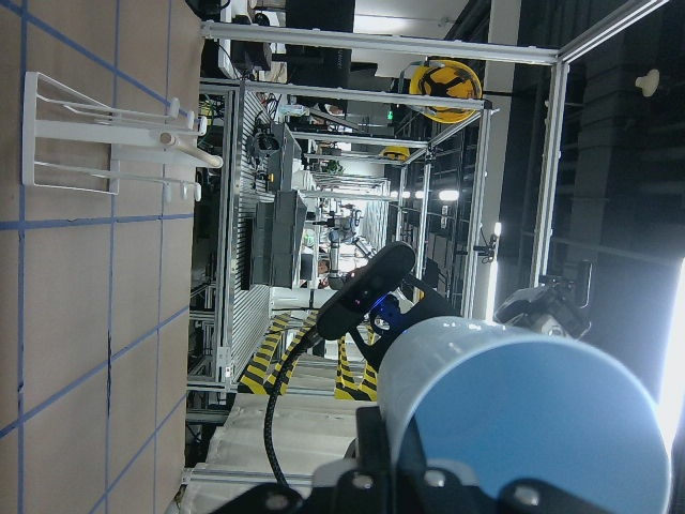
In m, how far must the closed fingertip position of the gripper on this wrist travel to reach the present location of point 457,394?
0.05

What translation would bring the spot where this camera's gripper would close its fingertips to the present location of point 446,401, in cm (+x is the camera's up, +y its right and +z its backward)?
(0.1, 2.8, -3.6)

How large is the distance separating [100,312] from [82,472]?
25.2 centimetres

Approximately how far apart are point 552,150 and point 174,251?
957 mm

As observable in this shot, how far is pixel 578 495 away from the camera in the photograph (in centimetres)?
17.2

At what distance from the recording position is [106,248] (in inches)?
31.78

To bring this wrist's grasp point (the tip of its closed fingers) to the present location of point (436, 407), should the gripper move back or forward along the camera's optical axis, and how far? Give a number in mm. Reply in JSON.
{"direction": "forward", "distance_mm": 36}

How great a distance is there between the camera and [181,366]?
1.28m

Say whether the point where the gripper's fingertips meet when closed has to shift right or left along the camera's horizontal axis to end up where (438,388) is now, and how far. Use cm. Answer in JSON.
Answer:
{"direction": "right", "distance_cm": 2.4}

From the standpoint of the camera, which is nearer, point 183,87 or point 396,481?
point 396,481

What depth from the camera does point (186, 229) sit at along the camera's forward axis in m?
1.24

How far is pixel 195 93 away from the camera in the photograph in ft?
4.01

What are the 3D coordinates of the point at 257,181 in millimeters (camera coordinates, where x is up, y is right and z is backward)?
(334, -380, -2141)

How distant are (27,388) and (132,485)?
47.6 cm

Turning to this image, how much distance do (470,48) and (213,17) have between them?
66.3 cm

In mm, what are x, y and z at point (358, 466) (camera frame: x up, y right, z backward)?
(-51, 3, -123)

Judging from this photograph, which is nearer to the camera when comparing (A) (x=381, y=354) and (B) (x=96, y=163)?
(A) (x=381, y=354)

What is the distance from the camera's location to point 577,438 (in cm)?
17.3

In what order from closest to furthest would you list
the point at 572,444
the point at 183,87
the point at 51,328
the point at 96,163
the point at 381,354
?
the point at 572,444 → the point at 381,354 → the point at 51,328 → the point at 96,163 → the point at 183,87

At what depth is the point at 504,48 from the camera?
121.1cm

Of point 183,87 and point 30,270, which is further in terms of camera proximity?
point 183,87

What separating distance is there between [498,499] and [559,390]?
0.249 ft

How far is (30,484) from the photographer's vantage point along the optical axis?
63.5 cm

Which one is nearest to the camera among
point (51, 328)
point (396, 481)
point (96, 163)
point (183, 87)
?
point (396, 481)

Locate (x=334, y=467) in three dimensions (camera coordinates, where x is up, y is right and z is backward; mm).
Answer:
(-53, -3, -126)

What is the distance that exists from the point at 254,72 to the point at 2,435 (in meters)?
1.74

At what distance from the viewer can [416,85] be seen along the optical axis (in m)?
1.88
